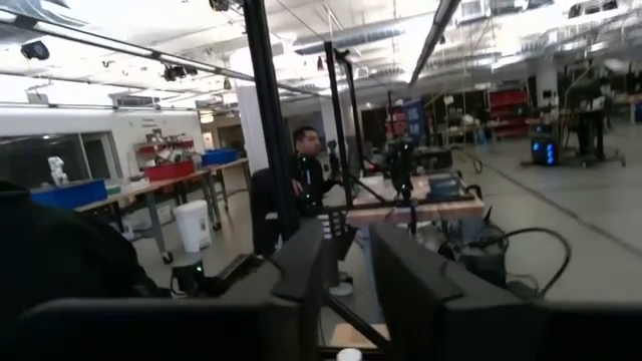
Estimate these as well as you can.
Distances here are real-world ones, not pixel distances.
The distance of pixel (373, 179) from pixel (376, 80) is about three hundred twenty-seven centimetres.
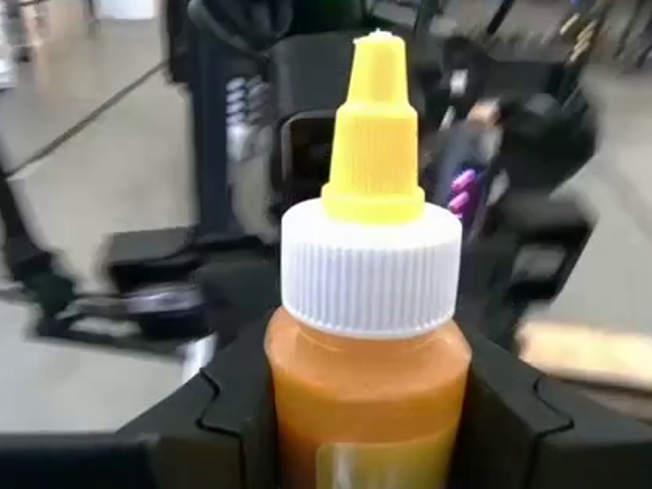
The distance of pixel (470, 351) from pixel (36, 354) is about two hundred three centimetres.
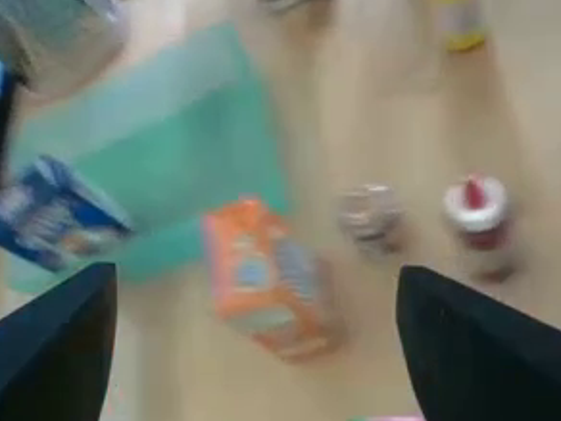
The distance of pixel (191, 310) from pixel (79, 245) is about eleven centimetres.
